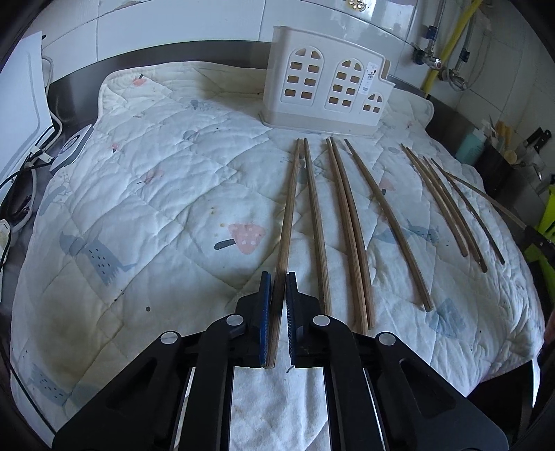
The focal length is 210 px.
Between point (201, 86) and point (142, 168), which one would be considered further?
point (201, 86)

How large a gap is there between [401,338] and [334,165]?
183mm

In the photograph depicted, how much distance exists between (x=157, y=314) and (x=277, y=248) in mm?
92

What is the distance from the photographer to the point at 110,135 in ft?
0.711

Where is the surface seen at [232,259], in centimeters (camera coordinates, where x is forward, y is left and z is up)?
(13.8, 3.1, -2.3)

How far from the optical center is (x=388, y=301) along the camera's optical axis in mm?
136

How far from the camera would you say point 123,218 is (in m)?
0.139

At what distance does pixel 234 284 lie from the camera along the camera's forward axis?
0.127 metres

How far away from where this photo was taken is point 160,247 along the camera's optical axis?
0.433ft

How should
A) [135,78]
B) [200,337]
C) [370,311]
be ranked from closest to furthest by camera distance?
[200,337]
[370,311]
[135,78]

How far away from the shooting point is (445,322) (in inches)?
5.00

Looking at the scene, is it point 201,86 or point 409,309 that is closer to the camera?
point 409,309

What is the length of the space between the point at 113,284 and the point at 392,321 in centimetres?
19.3

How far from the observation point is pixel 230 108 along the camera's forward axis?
29.7 centimetres

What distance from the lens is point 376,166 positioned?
0.256 meters

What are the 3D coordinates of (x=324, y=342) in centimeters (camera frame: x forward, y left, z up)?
(7.0, -1.7, -4.4)

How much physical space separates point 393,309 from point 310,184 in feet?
0.438
